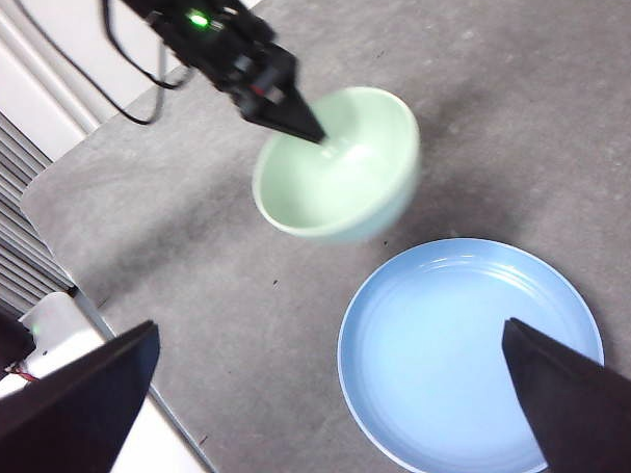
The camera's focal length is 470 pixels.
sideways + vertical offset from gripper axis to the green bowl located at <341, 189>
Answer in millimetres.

10 millimetres to the right and 53 millimetres down

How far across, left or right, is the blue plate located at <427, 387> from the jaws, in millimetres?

77 millimetres to the right

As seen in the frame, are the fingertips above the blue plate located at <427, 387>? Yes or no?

Yes

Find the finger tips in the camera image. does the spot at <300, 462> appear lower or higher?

Lower

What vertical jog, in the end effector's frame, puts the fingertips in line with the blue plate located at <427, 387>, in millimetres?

188 millimetres down

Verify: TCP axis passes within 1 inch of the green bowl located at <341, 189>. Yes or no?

No

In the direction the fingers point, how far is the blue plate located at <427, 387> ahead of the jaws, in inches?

7.8 inches

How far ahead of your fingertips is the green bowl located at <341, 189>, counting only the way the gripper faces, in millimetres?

300 millimetres

